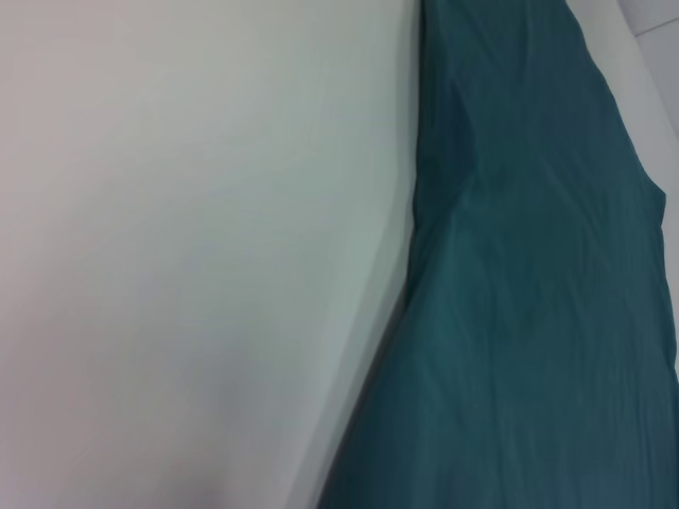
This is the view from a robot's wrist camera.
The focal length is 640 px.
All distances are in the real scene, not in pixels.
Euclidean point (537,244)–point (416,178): 15.2 centimeters
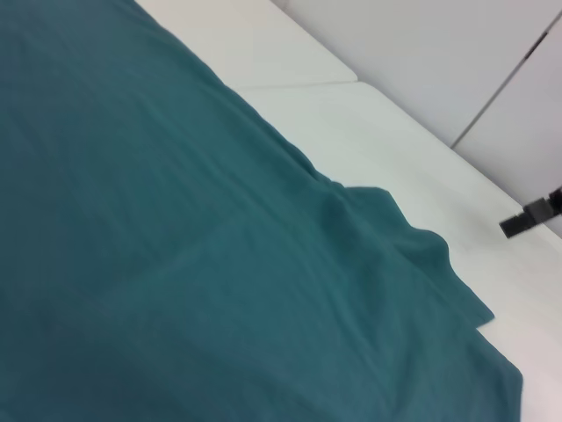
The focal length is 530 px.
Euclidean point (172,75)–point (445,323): 35.6 centimeters
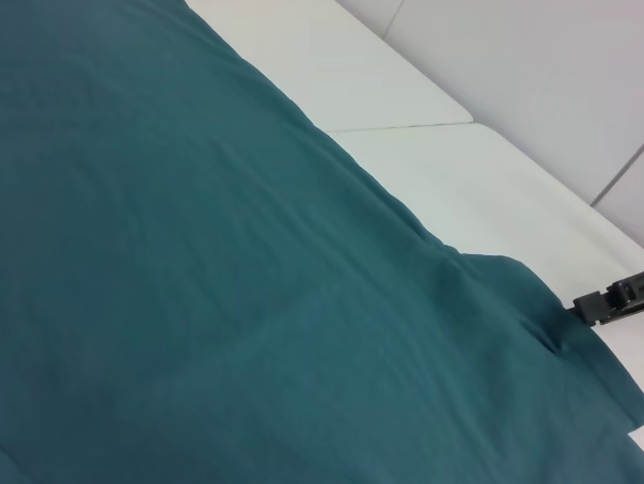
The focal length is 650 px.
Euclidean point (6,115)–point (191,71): 19.8 centimeters
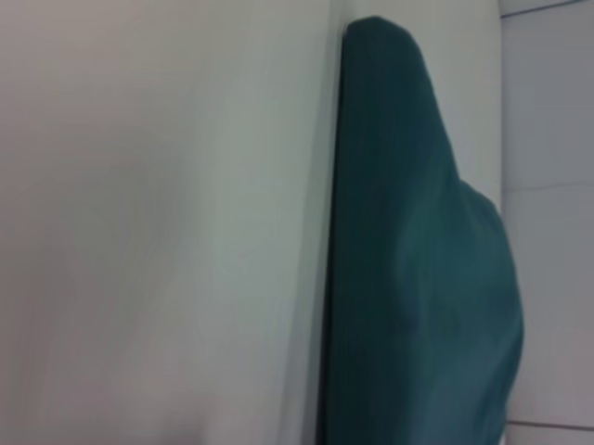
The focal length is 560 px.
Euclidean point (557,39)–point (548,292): 48.7 centimeters
